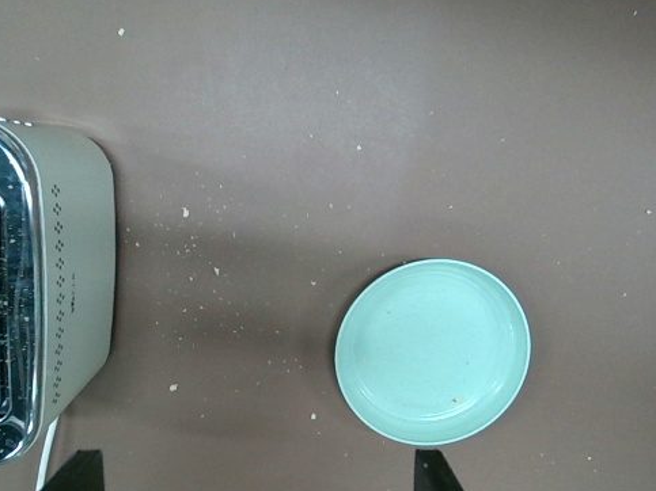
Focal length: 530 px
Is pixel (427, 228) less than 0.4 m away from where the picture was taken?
no
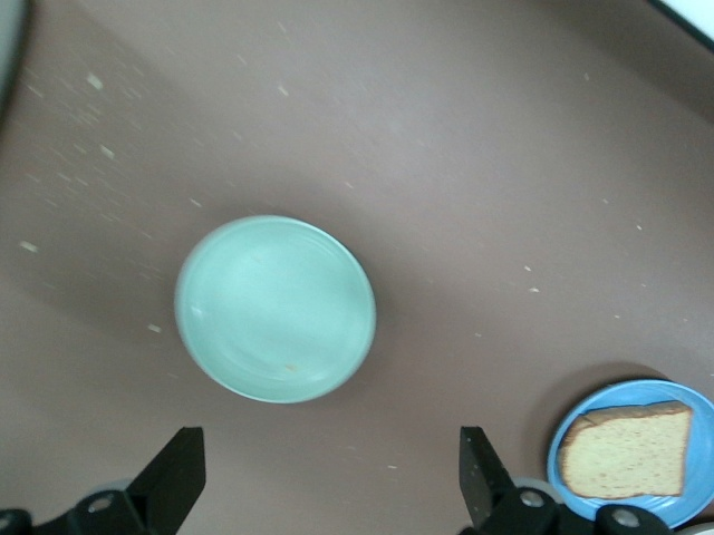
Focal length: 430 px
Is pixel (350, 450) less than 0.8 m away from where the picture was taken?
yes
